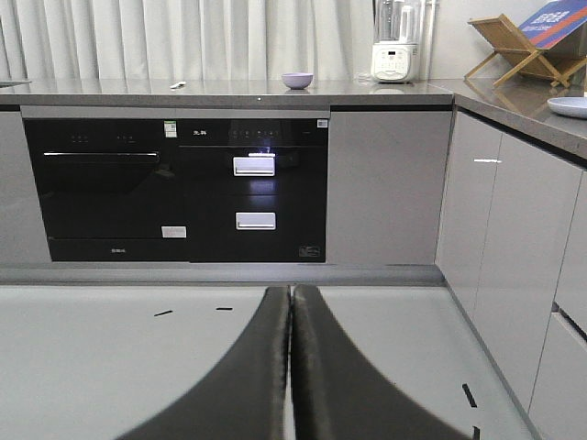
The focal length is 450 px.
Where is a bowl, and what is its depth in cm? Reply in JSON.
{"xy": [297, 79], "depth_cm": 179.5}
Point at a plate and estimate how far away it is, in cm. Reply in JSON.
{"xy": [569, 107], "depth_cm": 113.4}
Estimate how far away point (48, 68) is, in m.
2.357
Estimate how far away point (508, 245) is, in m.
1.248
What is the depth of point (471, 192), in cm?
151.1
